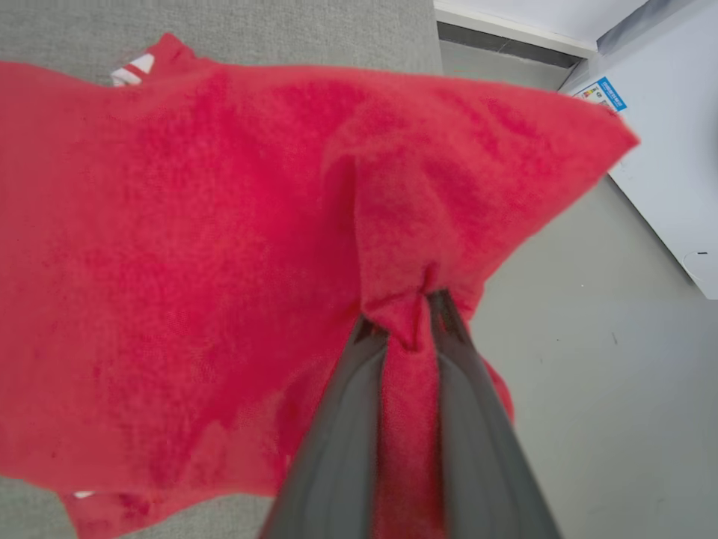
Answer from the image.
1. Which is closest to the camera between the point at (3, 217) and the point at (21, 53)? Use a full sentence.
Comparing the point at (3, 217) with the point at (21, 53), the nearer to the camera is the point at (3, 217).
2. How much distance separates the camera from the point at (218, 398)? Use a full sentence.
The z-distance from the camera to the point at (218, 398) is 14.1 cm.
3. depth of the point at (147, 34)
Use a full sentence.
The z-distance from the camera to the point at (147, 34) is 17.0 cm.
